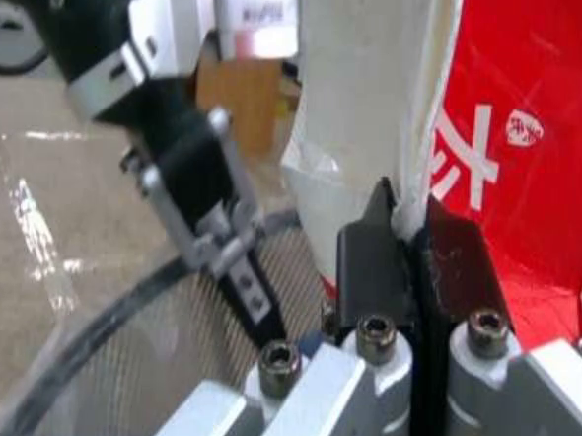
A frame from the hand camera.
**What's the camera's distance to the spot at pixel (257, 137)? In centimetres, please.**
The camera is 163.3 centimetres from the spot at pixel (257, 137).

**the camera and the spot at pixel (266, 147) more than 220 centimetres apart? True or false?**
False

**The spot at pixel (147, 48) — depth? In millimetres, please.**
Its depth is about 202 millimetres.

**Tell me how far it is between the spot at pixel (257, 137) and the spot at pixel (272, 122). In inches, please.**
Somewhere around 2.5 inches.

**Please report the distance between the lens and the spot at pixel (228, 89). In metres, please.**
It's roughly 1.503 metres from the lens.

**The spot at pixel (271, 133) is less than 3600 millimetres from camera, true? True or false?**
True

